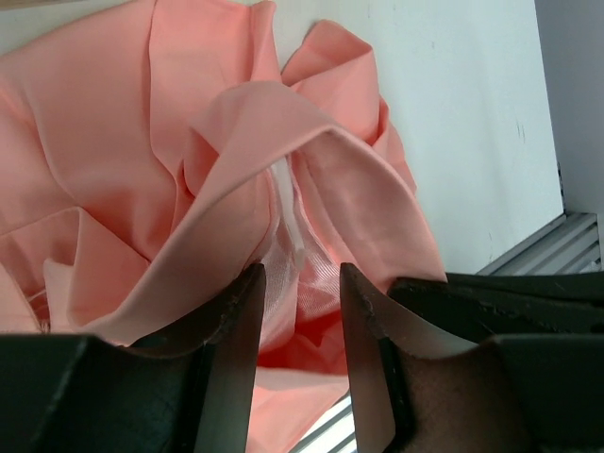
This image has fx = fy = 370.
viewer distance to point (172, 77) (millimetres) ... 242
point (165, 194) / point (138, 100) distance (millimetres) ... 62
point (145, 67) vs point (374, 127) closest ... point (145, 67)
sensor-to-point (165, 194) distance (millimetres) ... 239
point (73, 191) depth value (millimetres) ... 209
